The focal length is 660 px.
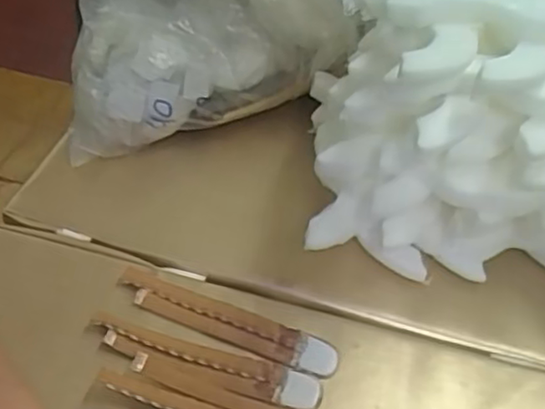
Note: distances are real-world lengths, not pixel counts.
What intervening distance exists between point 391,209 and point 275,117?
176mm

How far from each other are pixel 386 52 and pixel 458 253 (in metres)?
0.153

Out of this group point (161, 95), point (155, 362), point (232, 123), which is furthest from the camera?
point (232, 123)

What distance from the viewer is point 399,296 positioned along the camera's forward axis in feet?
1.581

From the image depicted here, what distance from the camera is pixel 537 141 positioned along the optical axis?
0.412m

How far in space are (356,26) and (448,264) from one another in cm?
20.7

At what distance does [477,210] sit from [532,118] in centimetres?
6.9

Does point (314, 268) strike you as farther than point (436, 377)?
Yes

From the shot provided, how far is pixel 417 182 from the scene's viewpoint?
17.56 inches

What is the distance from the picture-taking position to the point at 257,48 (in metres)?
0.542

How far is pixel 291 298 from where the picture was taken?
0.472m

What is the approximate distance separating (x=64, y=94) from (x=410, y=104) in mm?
1367

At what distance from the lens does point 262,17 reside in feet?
1.748

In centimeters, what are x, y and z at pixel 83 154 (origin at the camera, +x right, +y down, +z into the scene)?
(-15.9, -4.2, 54.1)

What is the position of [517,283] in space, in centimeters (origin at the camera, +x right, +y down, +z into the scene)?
(17.8, 5.7, 49.4)

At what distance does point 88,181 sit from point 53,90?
1.204 m

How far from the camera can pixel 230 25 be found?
0.530 metres

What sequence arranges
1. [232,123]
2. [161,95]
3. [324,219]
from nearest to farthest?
[324,219] < [161,95] < [232,123]

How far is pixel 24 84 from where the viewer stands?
5.331 feet

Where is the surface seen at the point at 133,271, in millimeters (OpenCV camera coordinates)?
(-99, 47, 465)

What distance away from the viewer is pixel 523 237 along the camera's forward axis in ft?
1.609

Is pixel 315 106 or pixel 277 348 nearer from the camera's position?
pixel 277 348

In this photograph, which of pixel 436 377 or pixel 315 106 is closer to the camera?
pixel 436 377
